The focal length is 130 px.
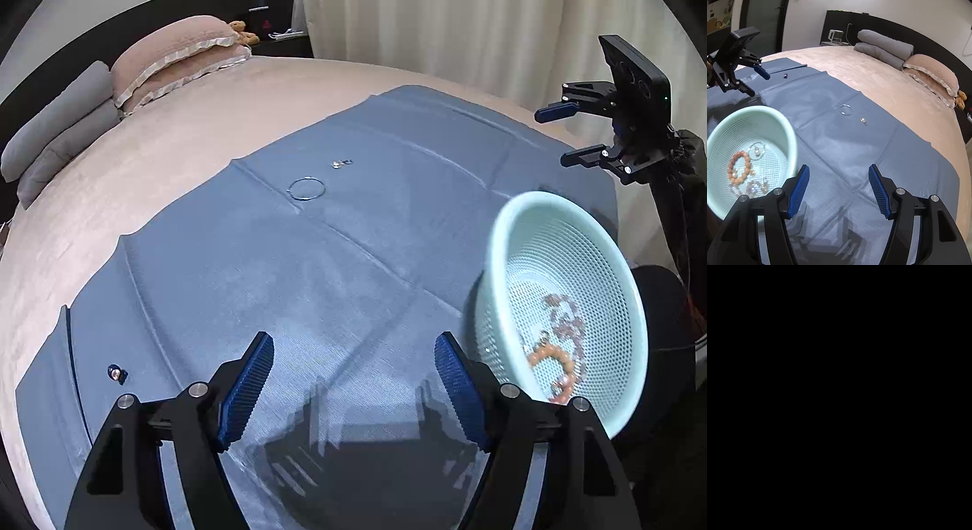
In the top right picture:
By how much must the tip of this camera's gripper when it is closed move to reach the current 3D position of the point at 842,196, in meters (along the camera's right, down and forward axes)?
(0.007, 0.080, 0.085)

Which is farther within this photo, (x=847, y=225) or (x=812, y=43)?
(x=812, y=43)

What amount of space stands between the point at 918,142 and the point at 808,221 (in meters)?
0.391

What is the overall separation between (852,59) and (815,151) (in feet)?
2.846

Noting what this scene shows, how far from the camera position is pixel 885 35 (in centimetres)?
124.8

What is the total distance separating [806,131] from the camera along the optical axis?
299 mm

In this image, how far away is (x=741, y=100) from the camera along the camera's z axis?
315 millimetres

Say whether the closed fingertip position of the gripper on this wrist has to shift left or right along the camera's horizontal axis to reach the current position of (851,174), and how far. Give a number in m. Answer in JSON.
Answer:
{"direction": "right", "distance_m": 0.027}

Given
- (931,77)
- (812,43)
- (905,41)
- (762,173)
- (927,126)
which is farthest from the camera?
(812,43)

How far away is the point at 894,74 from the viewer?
35.10 inches

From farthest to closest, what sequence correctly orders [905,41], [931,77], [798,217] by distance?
[905,41] → [931,77] → [798,217]

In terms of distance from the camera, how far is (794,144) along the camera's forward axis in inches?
6.51

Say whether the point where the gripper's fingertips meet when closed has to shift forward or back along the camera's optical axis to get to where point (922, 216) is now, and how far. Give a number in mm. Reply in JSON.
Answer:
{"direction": "back", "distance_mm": 72}

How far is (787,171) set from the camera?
141 mm

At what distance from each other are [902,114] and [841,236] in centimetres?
45.3

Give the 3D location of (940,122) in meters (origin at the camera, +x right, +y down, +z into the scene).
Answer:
(0.563, -0.058, 0.538)

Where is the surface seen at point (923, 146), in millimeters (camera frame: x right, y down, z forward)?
(279, 44, 352)

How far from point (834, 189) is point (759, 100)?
13.37 inches

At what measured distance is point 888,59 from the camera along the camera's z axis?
1088 millimetres

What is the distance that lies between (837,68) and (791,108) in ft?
1.423

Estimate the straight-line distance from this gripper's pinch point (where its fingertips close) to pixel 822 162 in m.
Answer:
0.132

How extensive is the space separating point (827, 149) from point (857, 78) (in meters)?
0.444

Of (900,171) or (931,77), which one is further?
(931,77)

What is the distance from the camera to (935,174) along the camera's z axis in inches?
11.15

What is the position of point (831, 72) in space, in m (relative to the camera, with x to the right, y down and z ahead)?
(-0.038, -0.289, 0.563)

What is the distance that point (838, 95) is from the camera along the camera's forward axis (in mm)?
428

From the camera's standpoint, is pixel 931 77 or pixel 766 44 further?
pixel 766 44
